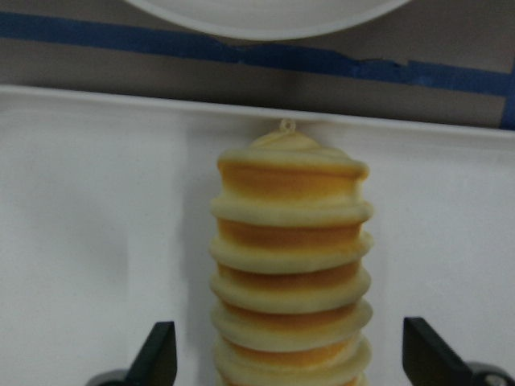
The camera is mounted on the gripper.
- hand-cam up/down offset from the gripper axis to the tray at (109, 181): 6.2 centimeters up
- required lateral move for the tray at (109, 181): left
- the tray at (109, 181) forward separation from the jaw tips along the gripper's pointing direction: 1.1 centimeters
